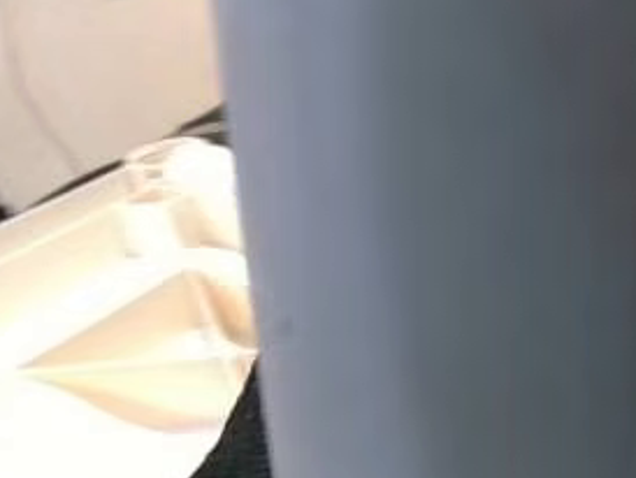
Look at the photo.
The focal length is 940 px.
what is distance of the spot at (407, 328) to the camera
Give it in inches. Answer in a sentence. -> Seen from the camera, the spot at (407, 328) lies at a depth of 2.0 in.
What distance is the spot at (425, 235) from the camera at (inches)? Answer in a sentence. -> Relative to the camera, the spot at (425, 235) sits at a depth of 1.9 in.
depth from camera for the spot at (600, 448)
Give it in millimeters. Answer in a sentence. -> The spot at (600, 448) has a depth from the camera of 49 mm.
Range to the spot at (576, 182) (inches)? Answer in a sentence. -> The spot at (576, 182) appears at a camera distance of 1.7 in.
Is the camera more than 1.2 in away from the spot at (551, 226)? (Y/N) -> Y
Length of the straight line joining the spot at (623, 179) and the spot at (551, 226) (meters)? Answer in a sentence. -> The distance from the spot at (623, 179) to the spot at (551, 226) is 0.004 m.
